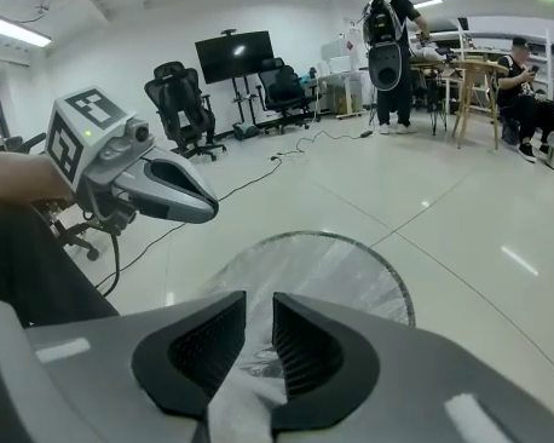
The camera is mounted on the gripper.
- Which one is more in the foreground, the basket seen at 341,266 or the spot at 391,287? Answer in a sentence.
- Of the basket seen at 341,266 and the spot at 391,287, the lower depth value goes to the spot at 391,287.
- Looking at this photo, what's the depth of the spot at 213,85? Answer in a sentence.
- Relative to the camera, the spot at 213,85 sits at a depth of 101.2 inches.
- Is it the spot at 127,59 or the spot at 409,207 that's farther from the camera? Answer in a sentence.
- Comparing the spot at 127,59 with the spot at 409,207, the object at greater depth is the spot at 127,59.
